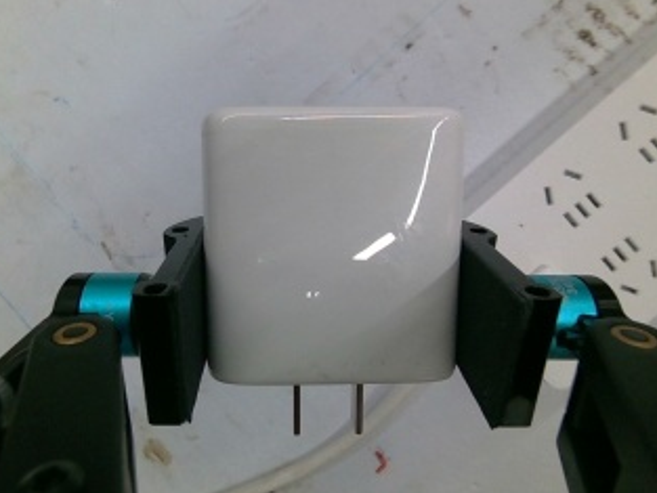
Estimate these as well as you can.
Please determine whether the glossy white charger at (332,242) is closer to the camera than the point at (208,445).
yes
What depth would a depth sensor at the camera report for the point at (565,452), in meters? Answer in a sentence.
The point at (565,452) sits about 0.076 metres away.
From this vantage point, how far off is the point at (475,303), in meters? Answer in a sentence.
Its depth is about 0.088 metres.
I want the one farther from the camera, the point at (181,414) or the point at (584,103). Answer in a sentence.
The point at (584,103) is further.
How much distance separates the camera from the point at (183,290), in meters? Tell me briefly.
Close to 0.075 metres.
